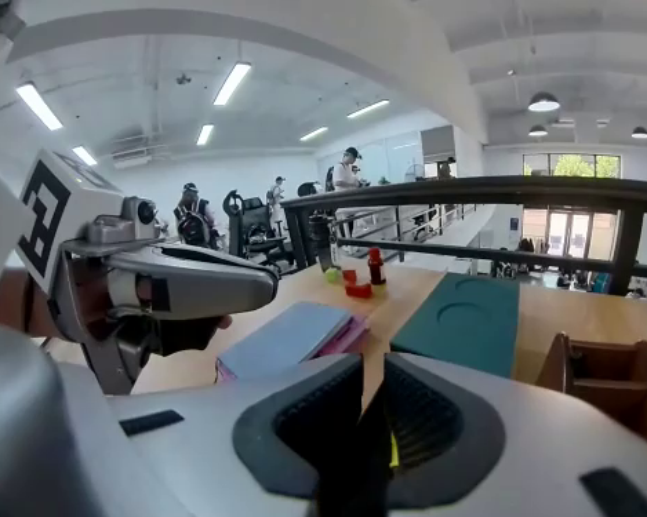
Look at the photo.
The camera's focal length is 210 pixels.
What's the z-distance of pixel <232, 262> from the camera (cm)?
15.1 centimeters
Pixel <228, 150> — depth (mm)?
5953 millimeters
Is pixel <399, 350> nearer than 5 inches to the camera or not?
no
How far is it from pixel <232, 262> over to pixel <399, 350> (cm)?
21.8 centimeters
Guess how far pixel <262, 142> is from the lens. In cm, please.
614.5 centimeters
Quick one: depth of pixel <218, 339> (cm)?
47.7 centimeters
